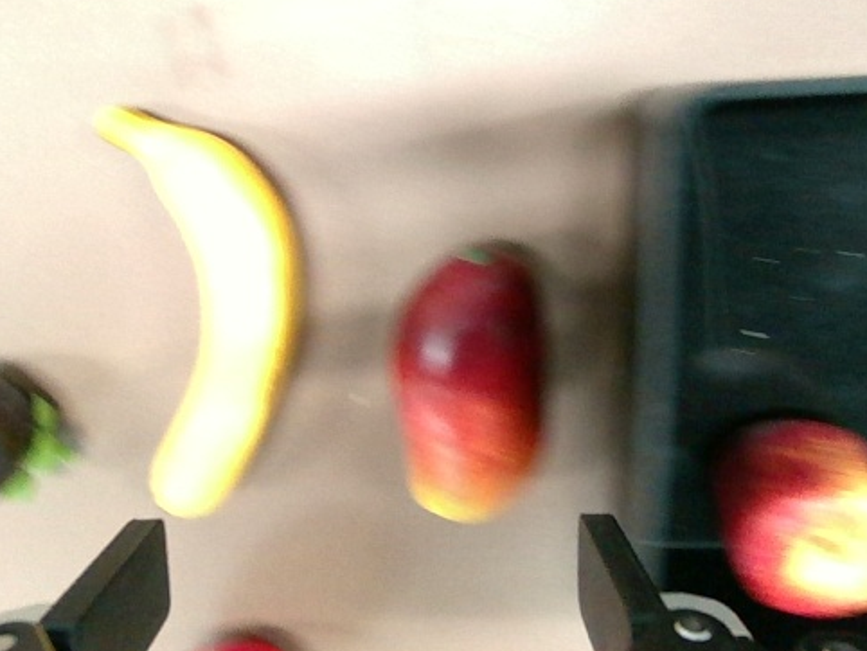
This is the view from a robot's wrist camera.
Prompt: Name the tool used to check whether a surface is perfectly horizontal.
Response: A spirit level

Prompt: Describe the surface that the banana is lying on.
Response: A pale, beige flat surface

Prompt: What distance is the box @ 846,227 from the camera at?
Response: 28.5 centimetres

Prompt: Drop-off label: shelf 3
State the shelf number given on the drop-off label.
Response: The drop-off label gives shelf 3.

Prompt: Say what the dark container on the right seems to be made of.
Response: It seems to be made of dark plastic.

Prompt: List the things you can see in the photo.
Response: I can see a banana, a mango-like red fruit, a red and yellow fruit in a dark bin, part of a dark item with green leaves, part of a red object, and two gripper fingers.

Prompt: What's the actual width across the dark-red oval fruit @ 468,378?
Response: 6.1 centimetres

